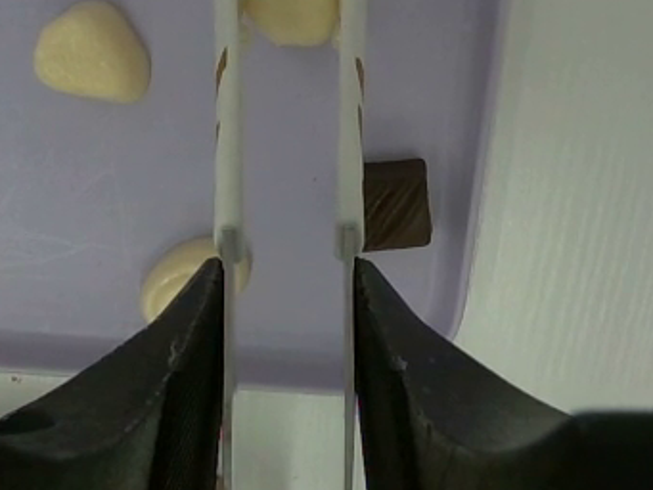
**Question:** Pixel (125, 345) is how far from the camera? Round it. Tell me briefly.
**Answer:** Pixel (125, 345) sits about 0.10 m away.

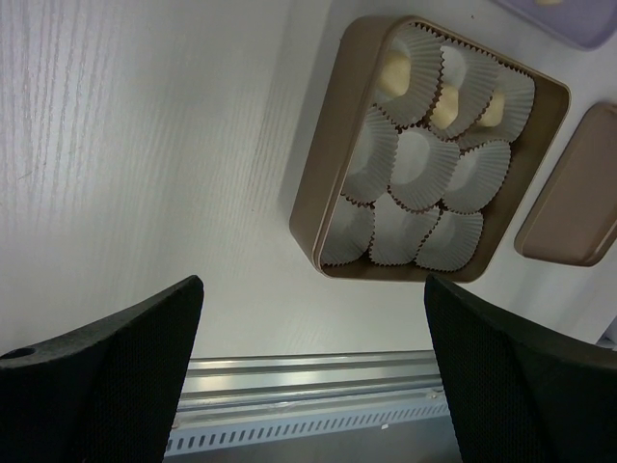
**Question:** Pixel (266, 96) is how far from the camera? Round it. Tell me briefly.
**Answer:** Pixel (266, 96) sits about 0.26 m away.

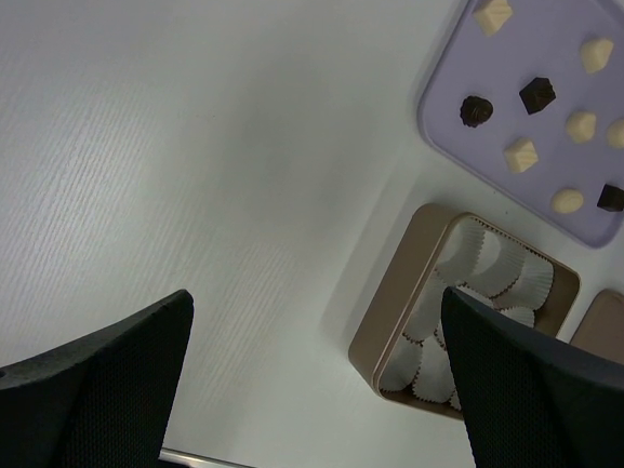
**Question:** Pixel (218, 214) is how far from the camera? Round it. Tell me briefly.
**Answer:** Pixel (218, 214) sits about 0.35 m away.

